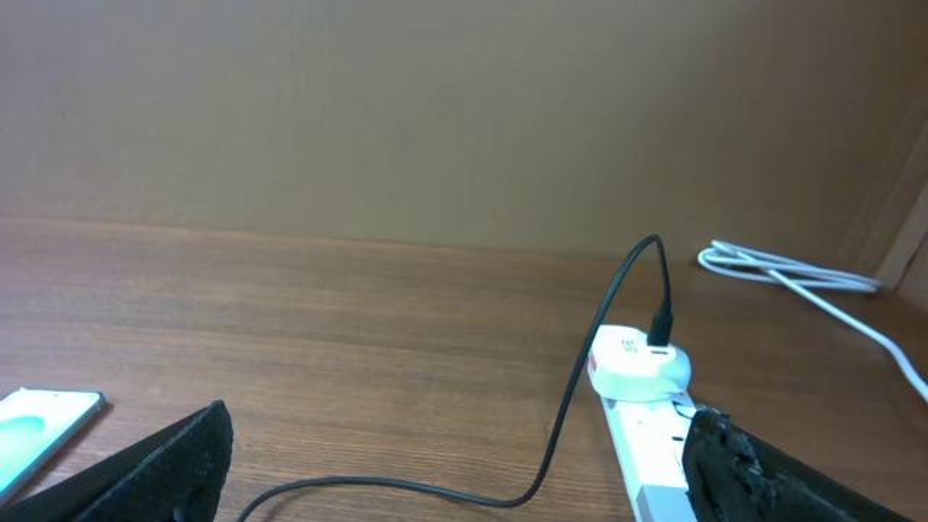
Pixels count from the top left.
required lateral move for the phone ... left
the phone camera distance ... 322mm
